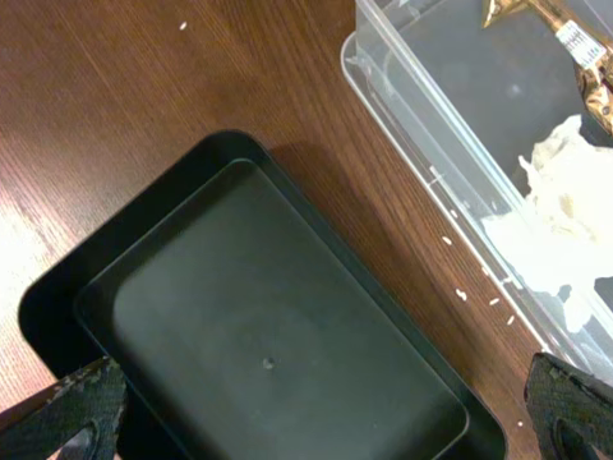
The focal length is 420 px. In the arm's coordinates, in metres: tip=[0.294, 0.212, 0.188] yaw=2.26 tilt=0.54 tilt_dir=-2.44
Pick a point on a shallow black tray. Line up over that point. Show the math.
Shallow black tray: pixel (264, 345)
Where the gripper would land: (329, 302)
Gap right in the image ≈ -0.045 m
Gap up in the image ≈ -0.031 m
Image right, in the arm's axes = (cos(yaw), sin(yaw)) = (cos(2.26), sin(2.26)) = (-0.636, 0.772)
Image up, in the arm's axes = (-sin(yaw), cos(yaw)) = (-0.772, -0.636)
Move = gap right × image right + gap up × image up = -0.045 × (-0.636, 0.772) + (-0.031) × (-0.772, -0.636) = (0.053, -0.015) m
New position = tip + move = (0.294, 0.212) + (0.053, -0.015) = (0.347, 0.197) m
Distance to move = √(0.053² + (-0.015)²) = 0.055 m
Lined up to begin with (within 0.02 m)? 0.055 ≥ 0.02, so no
